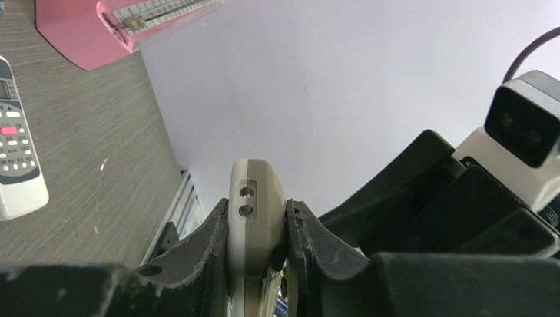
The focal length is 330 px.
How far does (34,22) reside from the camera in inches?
13.60

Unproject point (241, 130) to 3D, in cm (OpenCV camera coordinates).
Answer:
(-8.8, -6.3, 76.0)

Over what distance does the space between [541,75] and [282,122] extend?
58.7cm

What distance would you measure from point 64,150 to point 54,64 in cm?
9.9

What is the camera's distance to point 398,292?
35 mm

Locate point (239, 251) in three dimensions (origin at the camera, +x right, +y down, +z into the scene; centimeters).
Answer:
(-1.3, 3.0, 10.5)

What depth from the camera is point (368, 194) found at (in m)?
0.215

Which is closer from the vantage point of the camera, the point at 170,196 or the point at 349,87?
the point at 170,196

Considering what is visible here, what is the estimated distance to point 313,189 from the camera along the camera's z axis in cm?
82.3

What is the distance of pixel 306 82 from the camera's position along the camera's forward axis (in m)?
0.732

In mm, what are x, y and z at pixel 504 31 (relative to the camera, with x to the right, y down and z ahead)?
(477, -271, 720)

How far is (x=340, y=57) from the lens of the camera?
71.8 cm

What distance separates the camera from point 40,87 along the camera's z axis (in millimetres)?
332

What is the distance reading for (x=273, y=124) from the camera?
2.493ft

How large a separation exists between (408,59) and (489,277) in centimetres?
77.4

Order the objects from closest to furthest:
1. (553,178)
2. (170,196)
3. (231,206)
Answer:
(231,206) < (553,178) < (170,196)

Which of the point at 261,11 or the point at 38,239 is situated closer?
the point at 38,239

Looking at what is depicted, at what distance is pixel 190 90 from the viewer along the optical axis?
718 mm

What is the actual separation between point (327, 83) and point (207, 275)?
2.302ft

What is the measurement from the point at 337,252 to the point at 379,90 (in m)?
0.716

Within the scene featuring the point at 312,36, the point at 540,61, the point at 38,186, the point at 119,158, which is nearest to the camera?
the point at 38,186

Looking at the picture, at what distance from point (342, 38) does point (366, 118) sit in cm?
18.5
